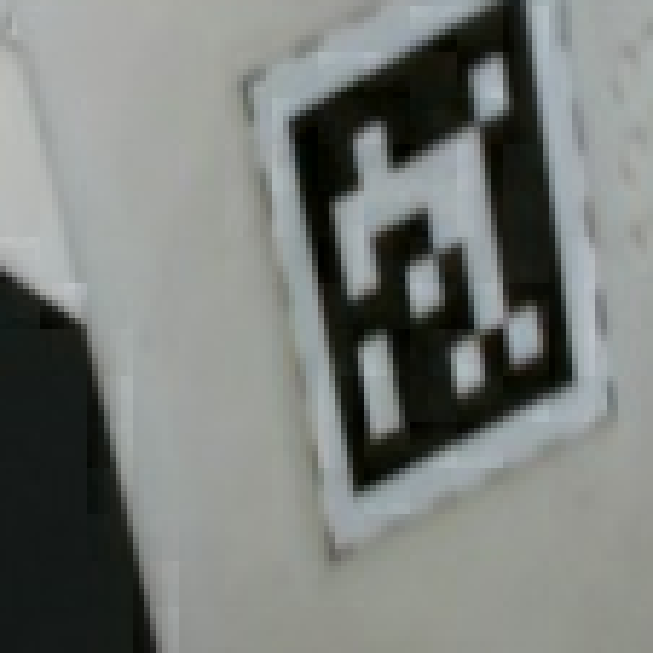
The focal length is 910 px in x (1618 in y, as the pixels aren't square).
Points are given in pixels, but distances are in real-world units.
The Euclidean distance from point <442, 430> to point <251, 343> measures 18 mm.
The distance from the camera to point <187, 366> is 82 mm.
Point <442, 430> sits 83 mm from the camera.
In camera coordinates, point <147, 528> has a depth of 84 mm.
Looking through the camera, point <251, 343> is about 81 mm away.
